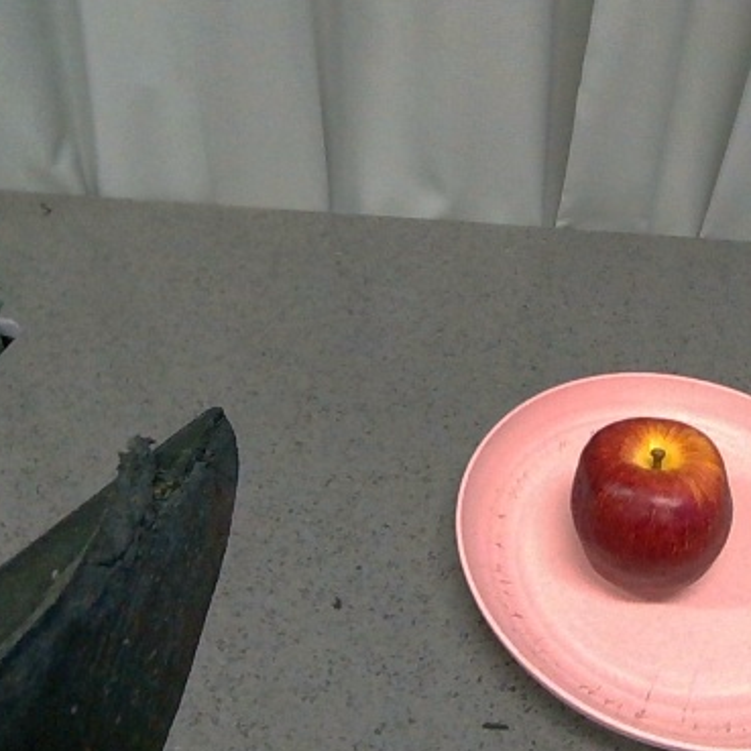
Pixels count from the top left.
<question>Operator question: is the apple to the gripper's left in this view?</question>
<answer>No</answer>
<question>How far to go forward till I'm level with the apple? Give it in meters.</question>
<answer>Roughly 0.187 m</answer>
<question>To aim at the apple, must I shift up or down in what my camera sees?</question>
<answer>Down</answer>
